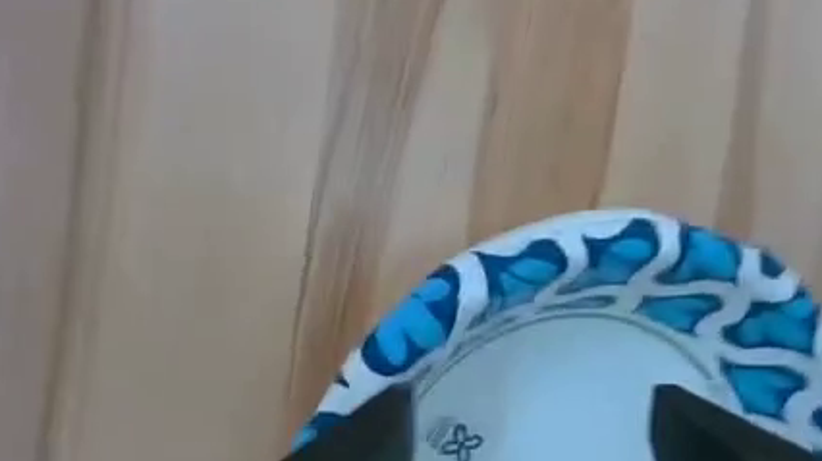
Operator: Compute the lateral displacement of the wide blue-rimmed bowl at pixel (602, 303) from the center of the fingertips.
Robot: 27 millimetres to the right
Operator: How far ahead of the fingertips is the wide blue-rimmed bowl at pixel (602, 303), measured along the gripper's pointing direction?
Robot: 78 millimetres
